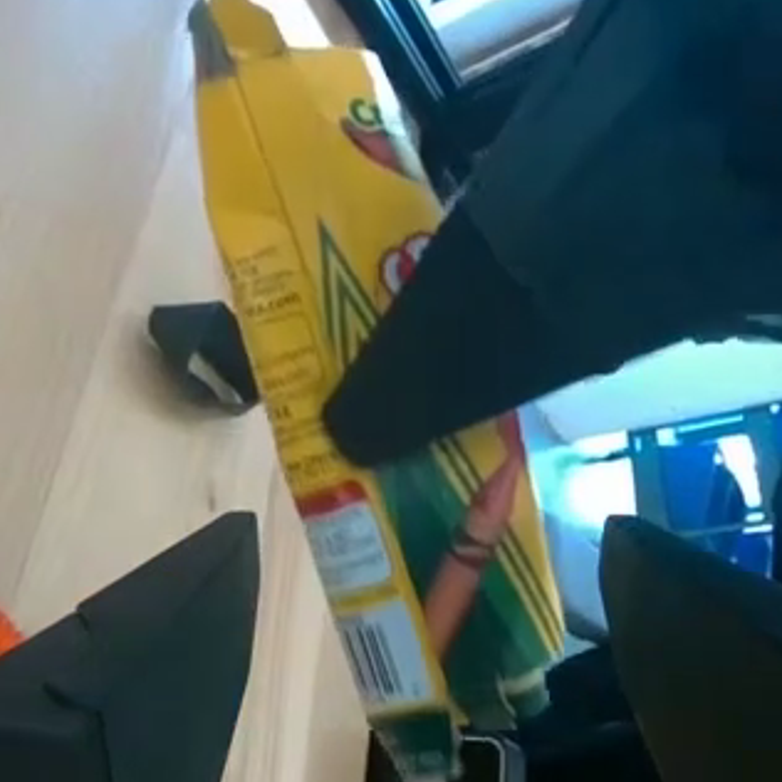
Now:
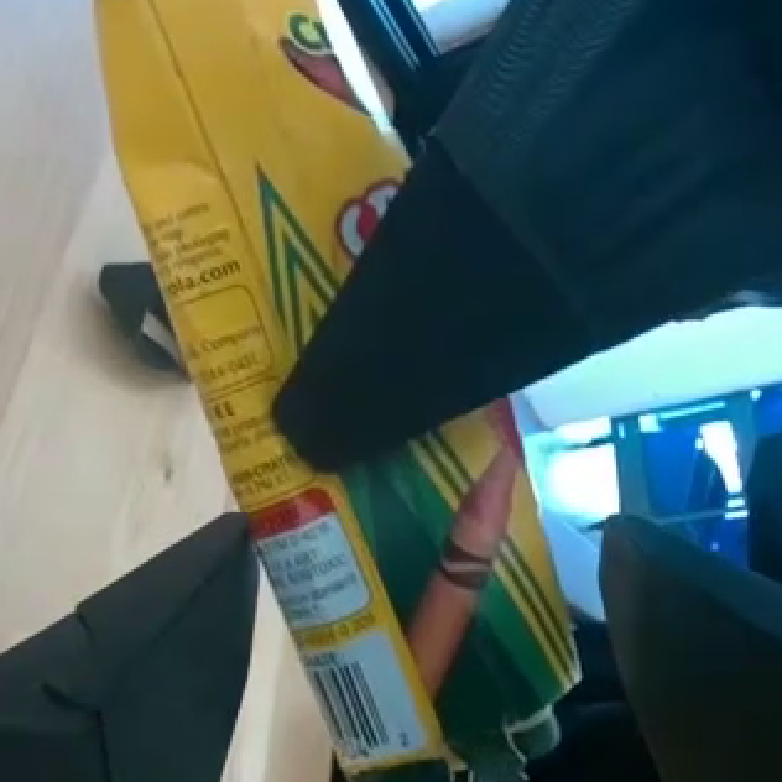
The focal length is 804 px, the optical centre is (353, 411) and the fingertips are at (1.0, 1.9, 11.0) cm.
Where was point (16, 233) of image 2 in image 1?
[72, 281]
